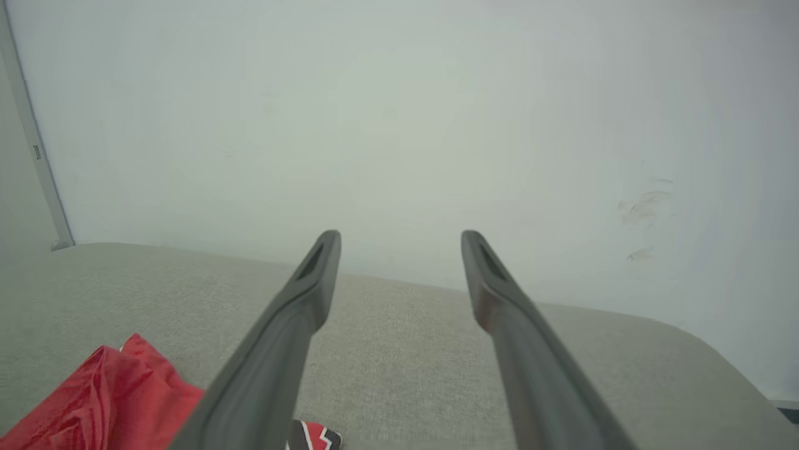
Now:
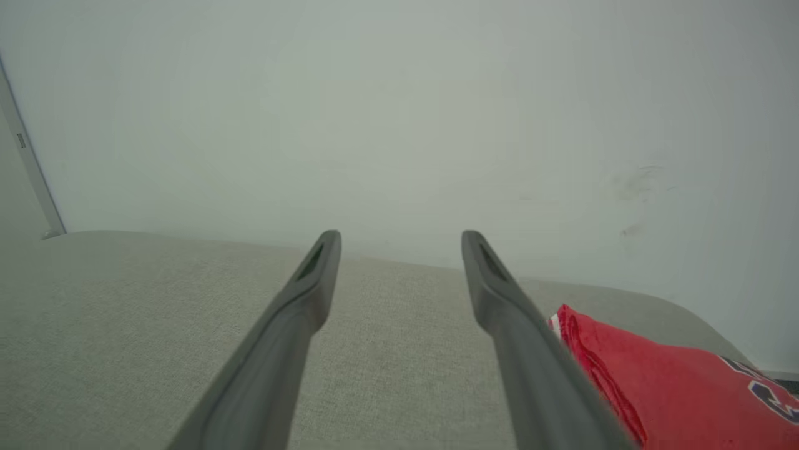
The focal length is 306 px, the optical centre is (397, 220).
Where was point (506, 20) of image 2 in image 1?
[513, 51]
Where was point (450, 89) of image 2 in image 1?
[459, 114]
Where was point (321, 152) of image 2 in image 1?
[331, 172]
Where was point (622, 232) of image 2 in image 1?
[627, 257]
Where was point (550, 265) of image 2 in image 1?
[556, 289]
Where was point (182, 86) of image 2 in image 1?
[199, 105]
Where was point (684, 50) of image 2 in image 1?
[686, 81]
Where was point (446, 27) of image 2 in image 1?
[456, 56]
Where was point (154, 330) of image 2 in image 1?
[164, 346]
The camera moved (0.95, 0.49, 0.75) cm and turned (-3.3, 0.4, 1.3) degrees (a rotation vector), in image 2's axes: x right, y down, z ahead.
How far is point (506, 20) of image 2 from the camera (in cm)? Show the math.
Same point in image 1: (513, 51)
Lens distortion: small
With the camera's turn undone = (513, 51) rotated by (3.3, -0.4, -1.3) degrees = (510, 25)
Parallax in y = 25 - 20 = 5 px, too small to triangulate
Estimated depth ≈ 49.3 cm
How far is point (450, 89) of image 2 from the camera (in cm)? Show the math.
Same point in image 1: (459, 114)
Lens distortion: small
With the camera's turn undone = (459, 114) rotated by (3.3, -0.4, -1.3) degrees = (455, 93)
Parallax in x = 455 - 450 = 5 px, too small to triangulate
Estimated depth ≈ 54.3 cm
